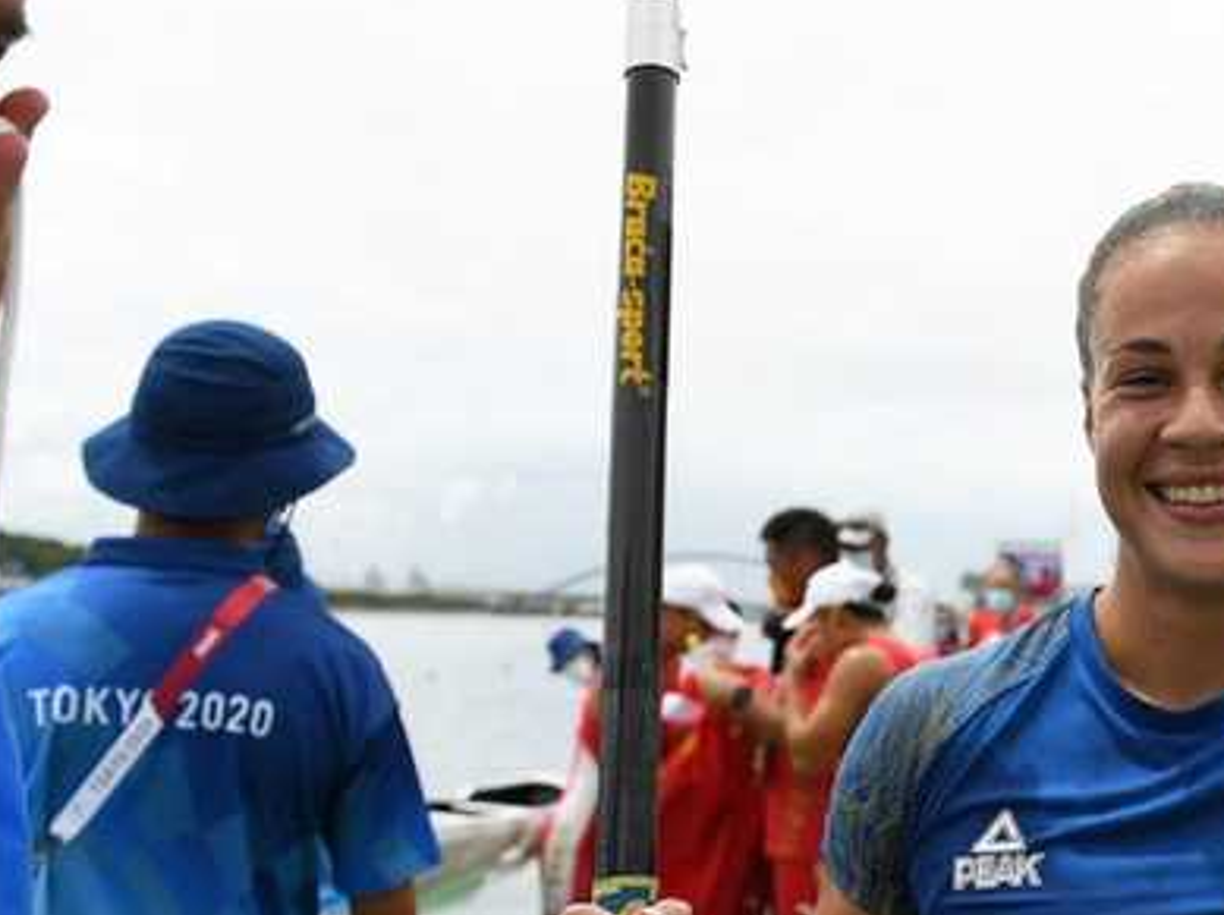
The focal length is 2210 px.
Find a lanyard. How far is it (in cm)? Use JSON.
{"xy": [155, 709], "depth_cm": 272.9}
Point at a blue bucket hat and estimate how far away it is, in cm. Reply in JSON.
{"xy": [218, 429], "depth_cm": 284.9}
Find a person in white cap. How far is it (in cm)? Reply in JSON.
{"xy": [690, 775], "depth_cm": 461.7}
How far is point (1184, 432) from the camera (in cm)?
224.3
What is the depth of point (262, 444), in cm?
288.1
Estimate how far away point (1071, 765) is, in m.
2.262
